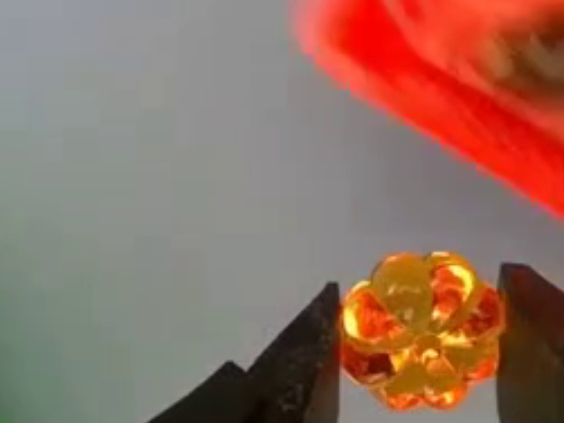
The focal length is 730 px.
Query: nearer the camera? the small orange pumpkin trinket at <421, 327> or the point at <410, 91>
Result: The small orange pumpkin trinket at <421, 327>.
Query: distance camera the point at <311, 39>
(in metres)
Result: Around 0.120 metres.
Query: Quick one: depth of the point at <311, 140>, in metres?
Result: Around 0.182 metres.
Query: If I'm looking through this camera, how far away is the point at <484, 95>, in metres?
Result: Around 0.164 metres.
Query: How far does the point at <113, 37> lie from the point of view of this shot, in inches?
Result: Around 7.4 inches.
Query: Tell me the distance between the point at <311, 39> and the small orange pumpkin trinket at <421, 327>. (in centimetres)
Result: Around 5.5 centimetres.
